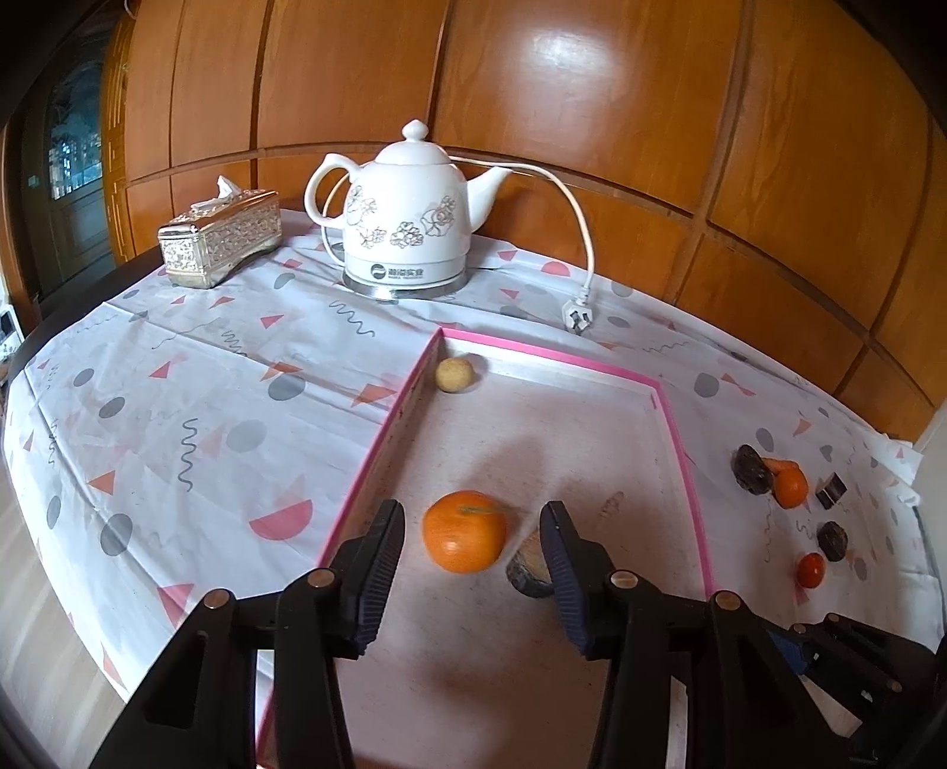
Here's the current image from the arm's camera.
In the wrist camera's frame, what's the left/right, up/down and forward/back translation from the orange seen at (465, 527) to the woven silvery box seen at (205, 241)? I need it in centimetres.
Left: 33.2 centimetres, up: 26.6 centimetres, forward: 17.8 centimetres.

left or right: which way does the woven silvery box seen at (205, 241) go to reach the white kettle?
Right.

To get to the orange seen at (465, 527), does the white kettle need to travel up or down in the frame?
Down.

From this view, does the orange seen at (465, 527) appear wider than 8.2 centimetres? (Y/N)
N.

